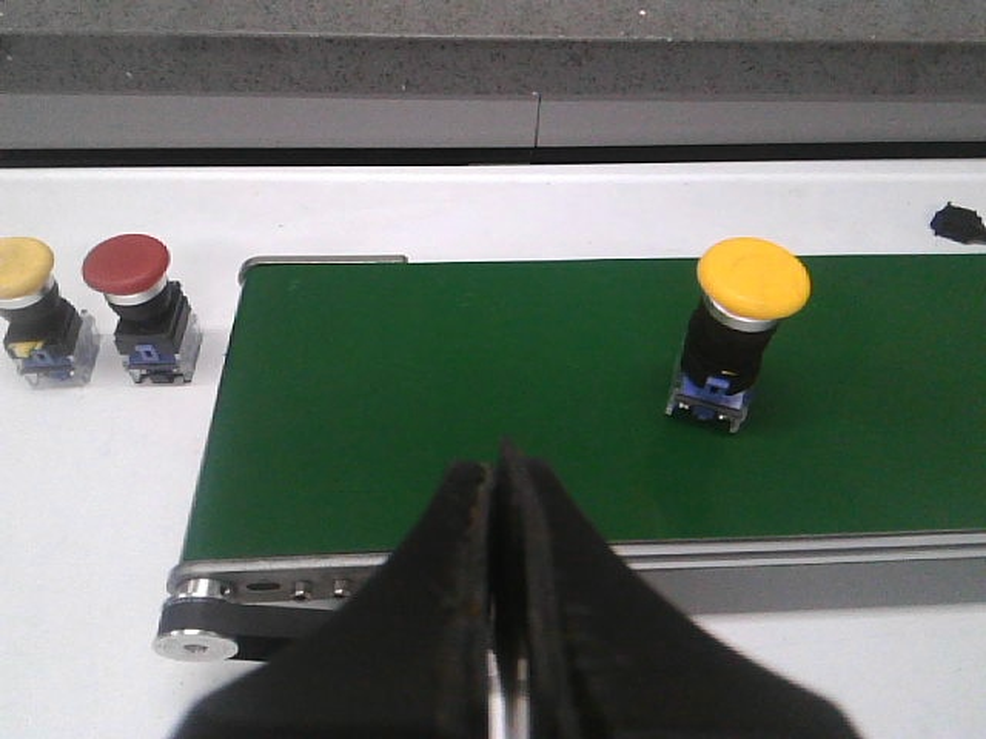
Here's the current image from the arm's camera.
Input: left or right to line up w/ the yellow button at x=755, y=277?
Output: Right.
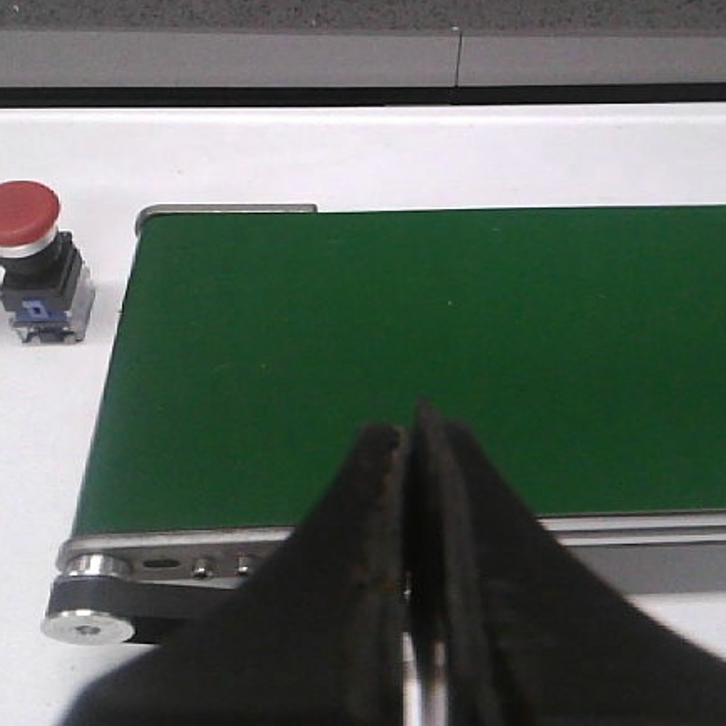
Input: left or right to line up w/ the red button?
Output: Left.
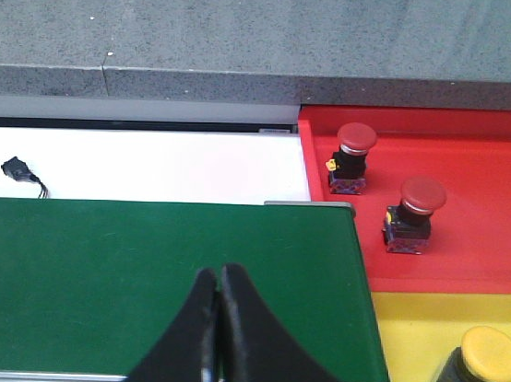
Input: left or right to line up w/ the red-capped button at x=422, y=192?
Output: Right.
